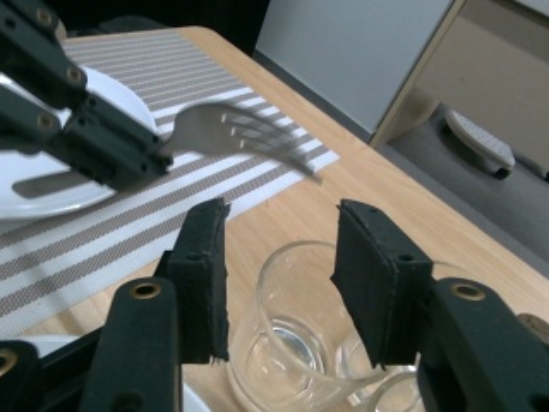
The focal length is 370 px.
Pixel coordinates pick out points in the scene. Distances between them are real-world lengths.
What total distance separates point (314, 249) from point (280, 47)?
169.2cm

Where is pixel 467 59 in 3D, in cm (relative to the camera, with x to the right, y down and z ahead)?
(64.0, -48.8, 127.7)

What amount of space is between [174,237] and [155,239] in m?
0.014

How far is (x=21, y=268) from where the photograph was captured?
0.221 m

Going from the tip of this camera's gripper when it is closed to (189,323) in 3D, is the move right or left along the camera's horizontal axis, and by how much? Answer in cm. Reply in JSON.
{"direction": "left", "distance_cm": 1.8}

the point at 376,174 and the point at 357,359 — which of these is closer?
the point at 357,359

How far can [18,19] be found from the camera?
4.69 inches

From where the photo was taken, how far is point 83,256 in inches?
9.46

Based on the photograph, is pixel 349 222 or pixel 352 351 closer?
pixel 349 222

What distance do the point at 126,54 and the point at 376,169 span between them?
32.2 centimetres

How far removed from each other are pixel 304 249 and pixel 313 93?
1.601 meters

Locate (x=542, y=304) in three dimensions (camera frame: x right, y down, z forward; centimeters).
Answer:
(24.5, 9.0, 35.6)

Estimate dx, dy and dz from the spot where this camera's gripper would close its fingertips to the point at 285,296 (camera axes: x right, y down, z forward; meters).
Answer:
(0.005, 0.049, 0.117)

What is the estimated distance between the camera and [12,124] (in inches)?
4.36

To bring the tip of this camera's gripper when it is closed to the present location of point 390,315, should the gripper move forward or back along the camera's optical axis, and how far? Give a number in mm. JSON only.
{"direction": "back", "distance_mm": 36}

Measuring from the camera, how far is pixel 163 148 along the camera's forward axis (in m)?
0.146

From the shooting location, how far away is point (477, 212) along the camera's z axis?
1550mm

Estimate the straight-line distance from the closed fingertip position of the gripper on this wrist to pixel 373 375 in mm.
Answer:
87

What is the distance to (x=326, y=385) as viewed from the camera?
0.503 feet

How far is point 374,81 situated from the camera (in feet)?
4.892

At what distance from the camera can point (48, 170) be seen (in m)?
0.275

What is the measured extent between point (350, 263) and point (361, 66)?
1552mm

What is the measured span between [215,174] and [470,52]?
1253 mm

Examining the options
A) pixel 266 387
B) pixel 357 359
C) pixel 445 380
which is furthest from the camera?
pixel 357 359

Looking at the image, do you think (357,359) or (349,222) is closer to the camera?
(349,222)

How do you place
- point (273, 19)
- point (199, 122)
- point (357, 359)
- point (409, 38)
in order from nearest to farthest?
point (199, 122) → point (357, 359) → point (409, 38) → point (273, 19)

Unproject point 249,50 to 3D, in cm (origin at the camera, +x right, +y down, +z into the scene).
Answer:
(-10.6, -65.4, 156.1)
